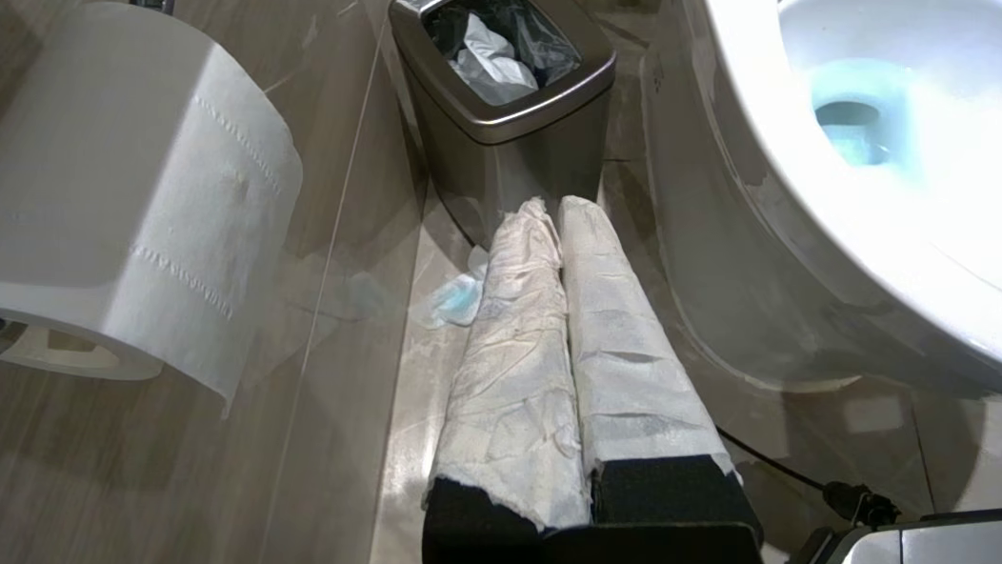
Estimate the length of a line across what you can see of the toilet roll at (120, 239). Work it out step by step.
True size ≈ 11.7 cm
Edge pixels: (54, 370), (219, 46)
Size in pixels = sqrt((219 - 54)^2 + (370 - 46)^2) = 364 px
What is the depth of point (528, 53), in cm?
73.2
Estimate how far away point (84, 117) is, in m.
0.175
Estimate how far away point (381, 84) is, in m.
0.673
